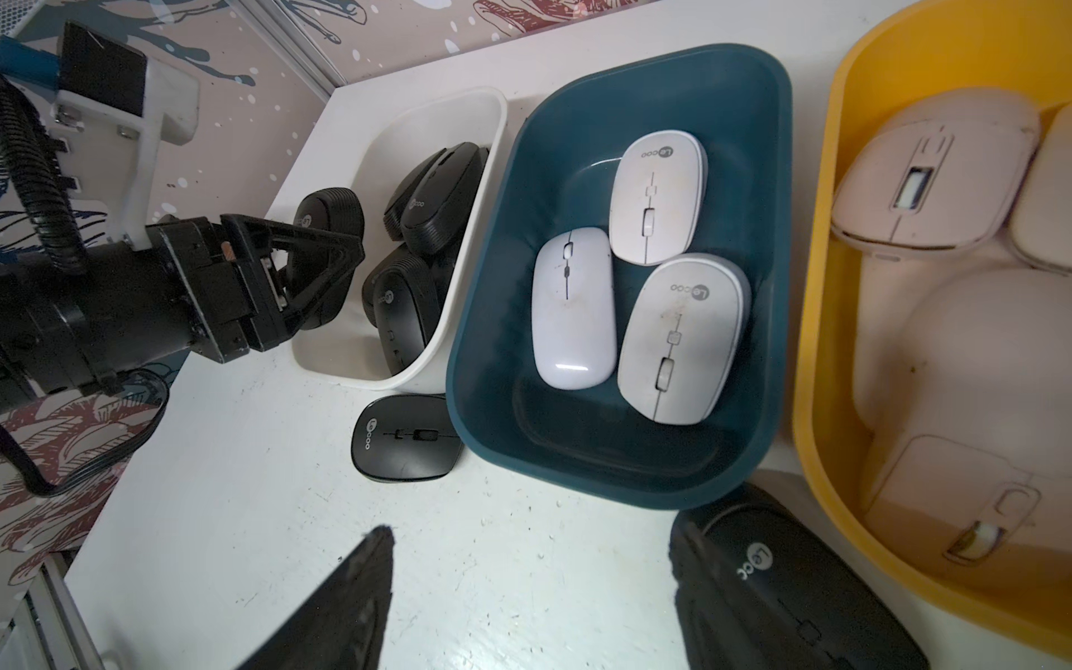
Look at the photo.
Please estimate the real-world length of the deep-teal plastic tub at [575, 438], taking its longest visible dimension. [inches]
~9.6 inches
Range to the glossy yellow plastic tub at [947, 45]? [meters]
~0.181 meters
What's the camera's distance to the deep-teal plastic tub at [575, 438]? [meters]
~0.236 meters
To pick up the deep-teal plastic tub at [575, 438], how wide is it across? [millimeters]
~165 millimeters
